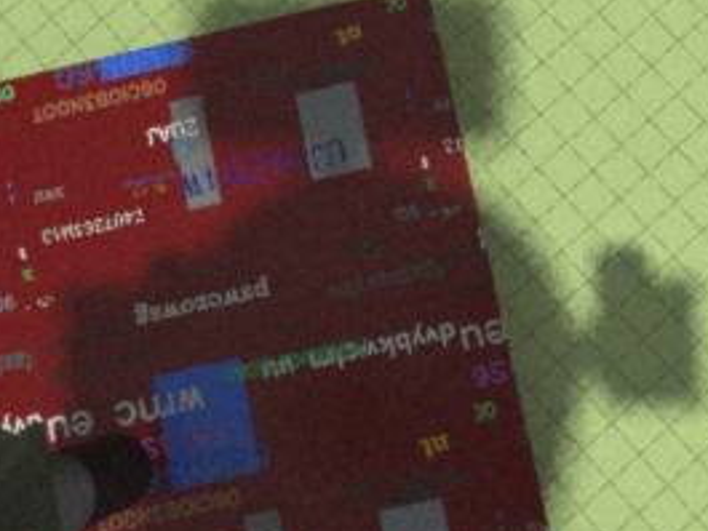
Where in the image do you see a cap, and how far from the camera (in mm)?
(100, 478), 179 mm

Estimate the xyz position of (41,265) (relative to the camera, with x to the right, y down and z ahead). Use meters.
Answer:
(-0.065, -0.001, 0.209)

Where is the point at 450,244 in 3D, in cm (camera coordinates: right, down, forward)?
(2.0, -0.5, 19.6)

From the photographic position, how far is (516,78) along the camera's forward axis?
0.671 feet

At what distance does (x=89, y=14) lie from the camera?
22.1 centimetres

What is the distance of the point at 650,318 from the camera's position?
0.648 feet

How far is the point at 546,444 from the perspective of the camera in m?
0.200

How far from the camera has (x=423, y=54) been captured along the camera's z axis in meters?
0.199

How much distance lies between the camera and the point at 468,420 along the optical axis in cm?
19.4

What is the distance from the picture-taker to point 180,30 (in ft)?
0.712

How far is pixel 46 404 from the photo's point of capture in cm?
20.8

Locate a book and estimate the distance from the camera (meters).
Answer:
(207, 329), 0.203 meters
